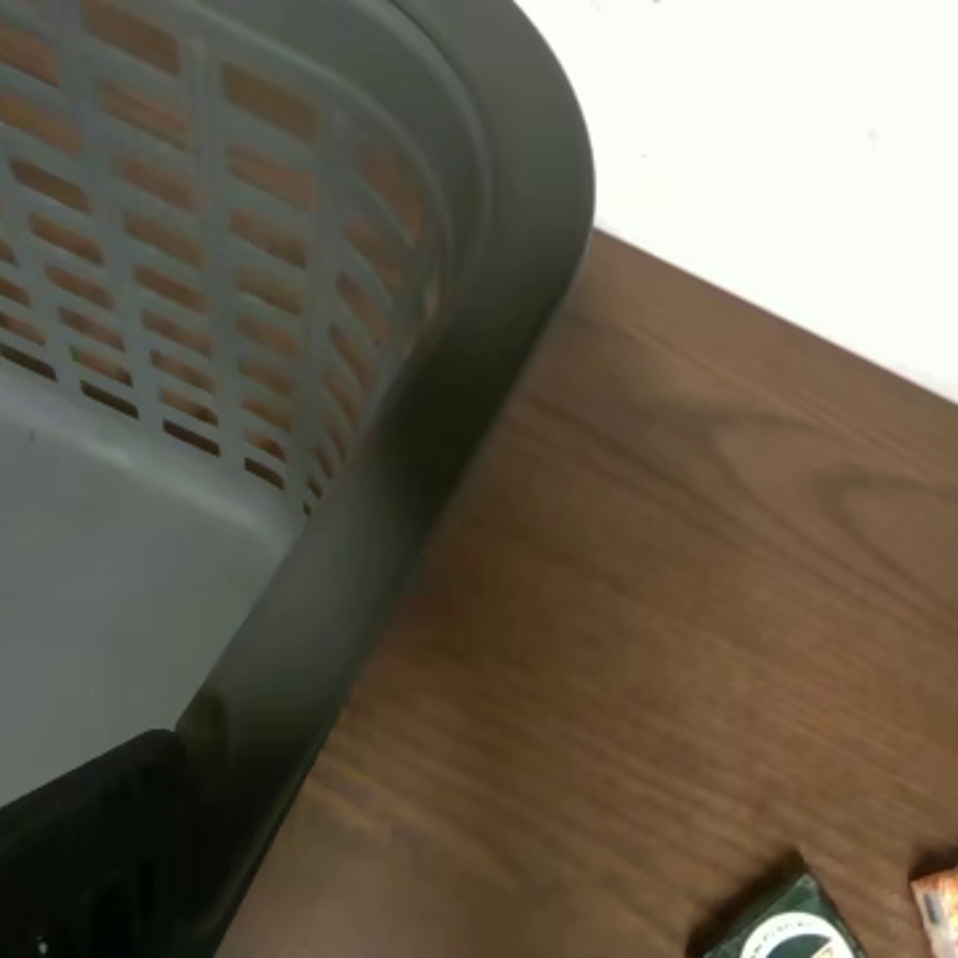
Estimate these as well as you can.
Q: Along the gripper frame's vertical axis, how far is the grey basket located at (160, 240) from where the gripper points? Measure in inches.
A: up by 0.9 inches
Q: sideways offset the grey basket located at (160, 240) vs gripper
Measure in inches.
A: left by 5.1 inches
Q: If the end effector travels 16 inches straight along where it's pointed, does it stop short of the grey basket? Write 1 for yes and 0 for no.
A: 0
